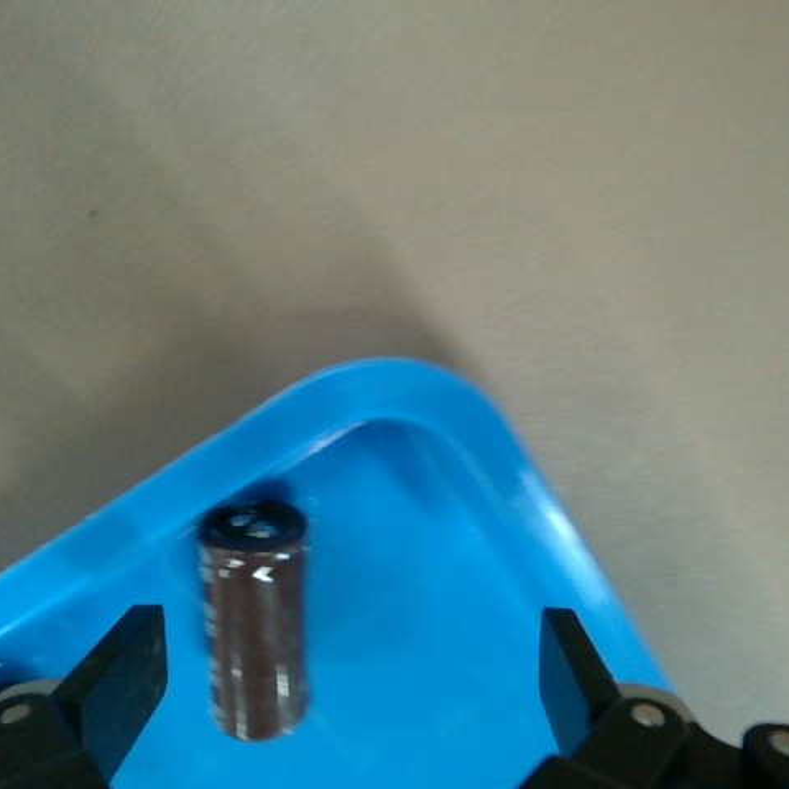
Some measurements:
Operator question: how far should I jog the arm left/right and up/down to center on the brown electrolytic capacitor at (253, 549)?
Approximately 2.6 centimetres to the left and 2.3 centimetres up.
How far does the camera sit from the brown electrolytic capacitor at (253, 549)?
I'd say 16.6 centimetres.
